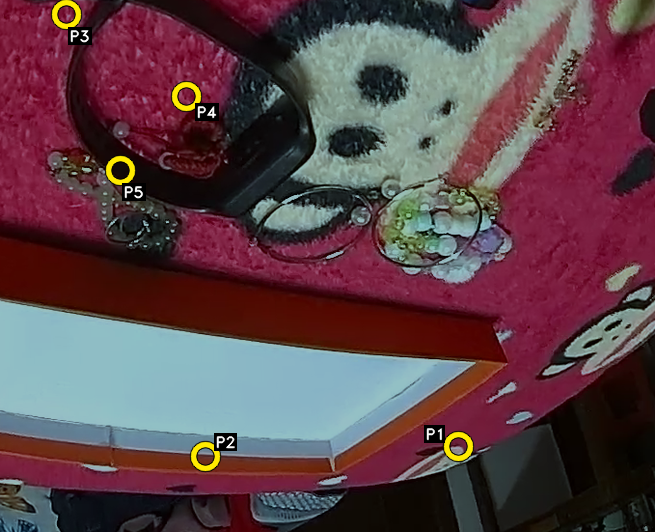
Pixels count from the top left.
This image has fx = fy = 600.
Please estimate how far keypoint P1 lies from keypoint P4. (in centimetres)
Approximately 55.5 centimeters.
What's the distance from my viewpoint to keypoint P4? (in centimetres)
Approximately 17.5 centimeters.
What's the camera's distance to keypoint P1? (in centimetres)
Approximately 62.9 centimeters.
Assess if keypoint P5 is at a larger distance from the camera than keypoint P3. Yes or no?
Yes.
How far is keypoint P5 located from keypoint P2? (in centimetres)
Approximately 28.5 centimeters.
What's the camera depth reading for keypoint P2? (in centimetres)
Approximately 40.7 centimeters.
